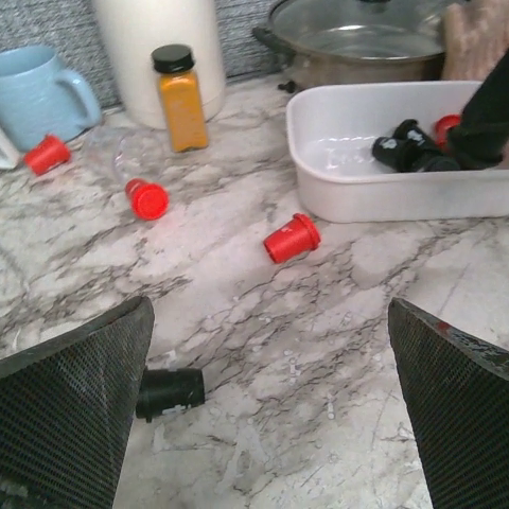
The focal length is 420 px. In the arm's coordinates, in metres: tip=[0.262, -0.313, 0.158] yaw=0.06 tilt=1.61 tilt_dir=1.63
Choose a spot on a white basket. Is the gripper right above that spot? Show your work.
White basket: pixel (335, 121)
Spot straight below the gripper: (267, 447)
Gap right in the picture ≈ 0.074 m
Gap up in the picture ≈ 0.338 m
Picture right, in the arm's axes = (cos(yaw), sin(yaw)) = (cos(0.06), sin(0.06)) = (0.998, 0.060)
Picture up, in the arm's axes = (-sin(yaw), cos(yaw)) = (-0.060, 0.998)
Move = gap right · picture right + gap up · picture up = 0.074 · (0.998, 0.060) + 0.338 · (-0.060, 0.998) = (0.054, 0.342) m
Target = tip + move = (0.262, -0.313) + (0.054, 0.342) = (0.316, 0.029) m
Distance to move = √(0.054² + 0.342²) = 0.346 m
Lined up (within 0.02 m)? 0.346 ≥ 0.02, so no
